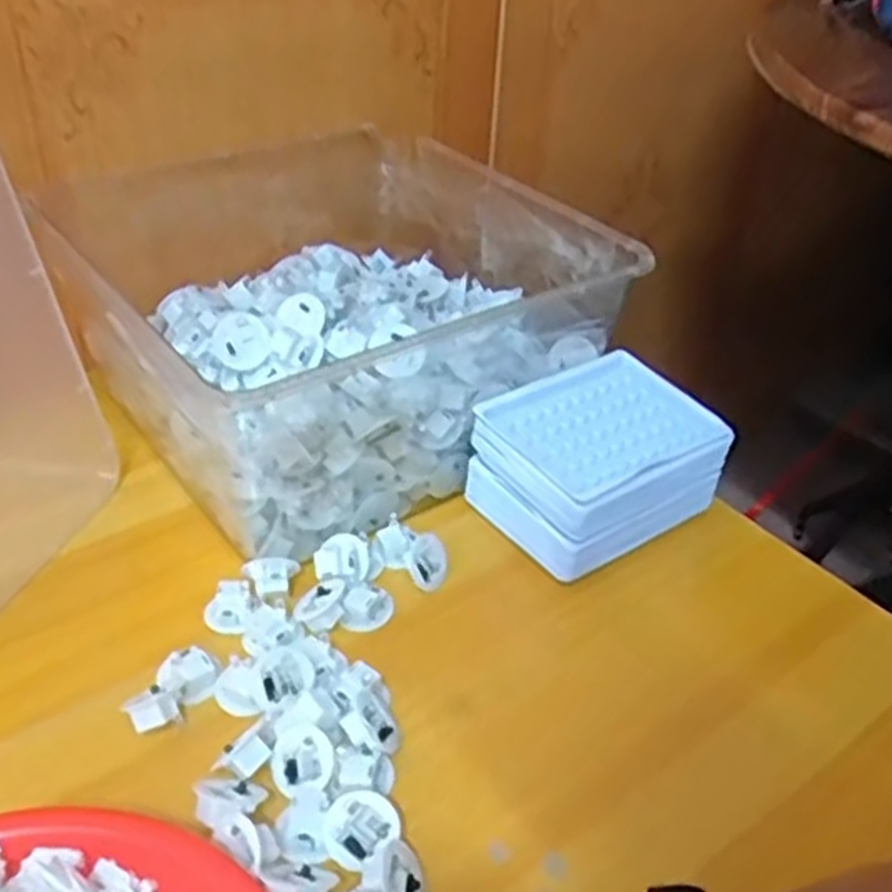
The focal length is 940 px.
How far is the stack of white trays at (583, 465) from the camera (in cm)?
58.9
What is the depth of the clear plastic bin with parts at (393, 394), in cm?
65.0
